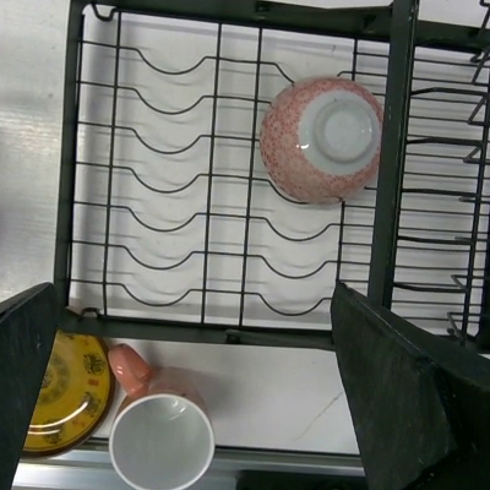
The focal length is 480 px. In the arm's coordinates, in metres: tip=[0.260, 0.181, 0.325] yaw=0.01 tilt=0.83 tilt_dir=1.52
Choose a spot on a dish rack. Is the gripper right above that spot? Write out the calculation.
Dish rack: at (67, 191)
Going straight down, the gripper lands at: (186, 242)
Gap right in the image ~ -0.103 m
Gap up in the image ~ 0.046 m
Image right, in the arm's axes = (cos(yaw), sin(yaw)) = (cos(0.01), sin(0.01)) = (1.000, 0.010)
Image up, in the arm's axes = (-sin(yaw), cos(yaw)) = (-0.010, 1.000)
Move = gap right * image right + gap up * image up = -0.103 * (1.000, 0.010) + 0.046 * (-0.010, 1.000) = (-0.103, 0.045) m
New position = tip + move = (0.260, 0.181) + (-0.103, 0.045) = (0.157, 0.226) m
Distance to move = sqrt((-0.103)**2 + 0.045**2) = 0.112 m
Lined up (within 0.02 m)? 0.112 >= 0.02, so no
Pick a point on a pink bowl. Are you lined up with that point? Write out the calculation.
Pink bowl: at (321, 141)
Going straight down, the gripper lands at: (186, 242)
Gap right in the image ~ 0.110 m
Gap up in the image ~ 0.085 m
Image right, in the arm's axes = (cos(yaw), sin(yaw)) = (cos(0.01), sin(0.01)) = (1.000, 0.010)
Image up, in the arm's axes = (-sin(yaw), cos(yaw)) = (-0.010, 1.000)
Move = gap right * image right + gap up * image up = 0.110 * (1.000, 0.010) + 0.085 * (-0.010, 1.000) = (0.109, 0.086) m
New position = tip + move = (0.260, 0.181) + (0.109, 0.086) = (0.369, 0.267) m
Distance to move = sqrt(0.109**2 + 0.086**2) = 0.139 m
Lined up (within 0.02 m)? 0.139 >= 0.02, so no
